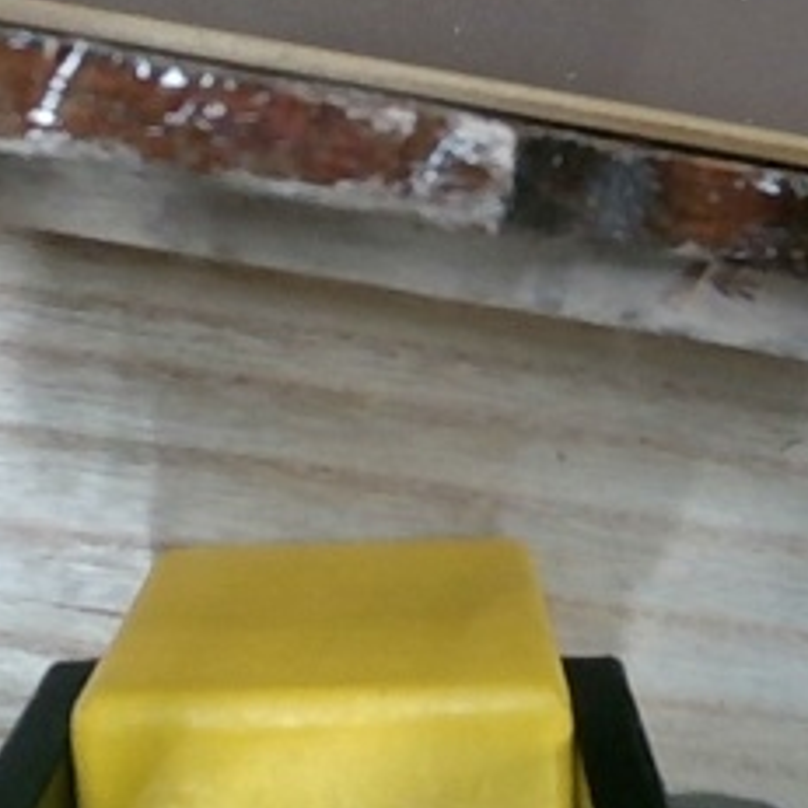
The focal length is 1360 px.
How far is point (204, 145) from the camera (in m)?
0.104
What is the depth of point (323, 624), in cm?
14.4
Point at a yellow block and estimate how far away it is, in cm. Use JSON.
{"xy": [320, 729], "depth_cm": 12.7}
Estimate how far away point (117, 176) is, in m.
0.119
